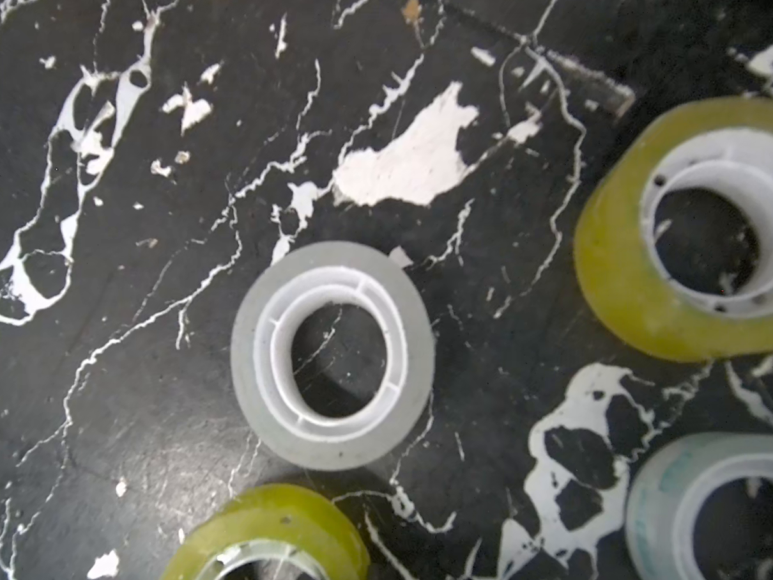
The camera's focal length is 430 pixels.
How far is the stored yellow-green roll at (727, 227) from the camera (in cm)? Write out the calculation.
Real size ≈ 4.9 cm
Opposite edges: (710, 99), (745, 353)
Apparent size = √((745 − 710)² + (353 − 99)²) = 256 px
Depth = focal length × real size ÷ apparent size = 430 × 4.9 ÷ 256 = 8.2 cm
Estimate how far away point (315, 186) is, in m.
0.119
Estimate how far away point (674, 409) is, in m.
0.100
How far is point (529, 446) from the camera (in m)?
0.103
